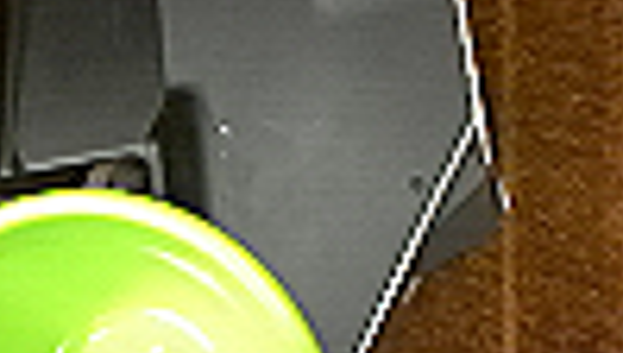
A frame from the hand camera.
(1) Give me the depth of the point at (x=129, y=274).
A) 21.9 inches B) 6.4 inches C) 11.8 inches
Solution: B
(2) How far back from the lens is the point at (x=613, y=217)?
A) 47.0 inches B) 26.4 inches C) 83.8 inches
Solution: B
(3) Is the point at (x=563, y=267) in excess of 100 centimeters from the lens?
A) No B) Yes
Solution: A
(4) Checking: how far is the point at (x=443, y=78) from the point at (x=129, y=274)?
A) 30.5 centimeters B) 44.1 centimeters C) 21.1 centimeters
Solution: A
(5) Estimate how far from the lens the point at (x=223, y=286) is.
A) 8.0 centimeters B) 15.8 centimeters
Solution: B
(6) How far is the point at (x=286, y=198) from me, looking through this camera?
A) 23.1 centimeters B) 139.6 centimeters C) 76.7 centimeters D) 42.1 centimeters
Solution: D
